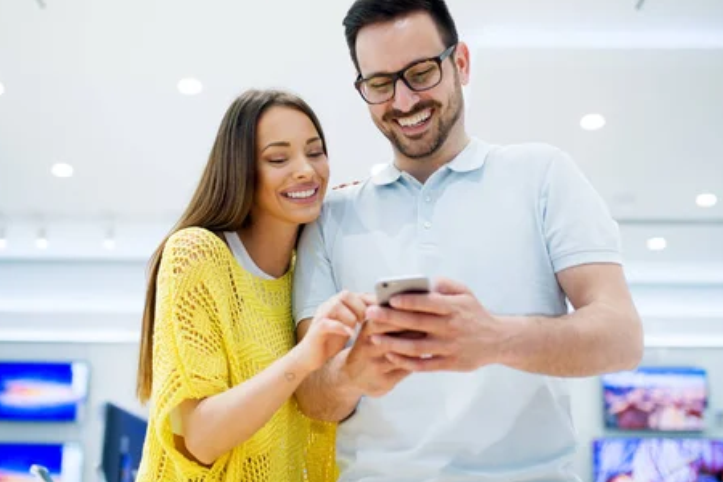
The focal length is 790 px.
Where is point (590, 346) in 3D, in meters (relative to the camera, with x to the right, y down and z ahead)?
(0.36, 0.16, 1.25)

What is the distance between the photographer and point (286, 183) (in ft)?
5.45

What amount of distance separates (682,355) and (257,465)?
879cm

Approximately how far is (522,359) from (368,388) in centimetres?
25

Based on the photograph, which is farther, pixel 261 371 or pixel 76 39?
pixel 76 39

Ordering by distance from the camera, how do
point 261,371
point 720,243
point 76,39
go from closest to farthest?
point 261,371, point 76,39, point 720,243

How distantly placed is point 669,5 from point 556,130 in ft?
4.58

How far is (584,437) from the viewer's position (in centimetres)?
898

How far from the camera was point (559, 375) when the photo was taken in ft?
4.13

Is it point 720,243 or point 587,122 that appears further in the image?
point 720,243

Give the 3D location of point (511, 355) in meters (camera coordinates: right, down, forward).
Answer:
(0.23, 0.17, 1.21)

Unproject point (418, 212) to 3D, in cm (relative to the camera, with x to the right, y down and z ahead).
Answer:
(11, -5, 155)

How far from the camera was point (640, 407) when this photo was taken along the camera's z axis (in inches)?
356

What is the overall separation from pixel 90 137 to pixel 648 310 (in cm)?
660

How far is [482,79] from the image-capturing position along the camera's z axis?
5.08 metres

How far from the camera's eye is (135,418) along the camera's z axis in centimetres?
433

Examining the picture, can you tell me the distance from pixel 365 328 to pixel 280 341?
0.37 m

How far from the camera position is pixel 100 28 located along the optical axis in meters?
4.56

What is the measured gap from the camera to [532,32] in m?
4.79

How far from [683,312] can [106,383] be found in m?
6.76

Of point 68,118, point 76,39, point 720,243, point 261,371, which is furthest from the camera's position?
point 720,243

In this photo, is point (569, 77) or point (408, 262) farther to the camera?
point (569, 77)

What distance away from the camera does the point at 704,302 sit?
31.5 ft
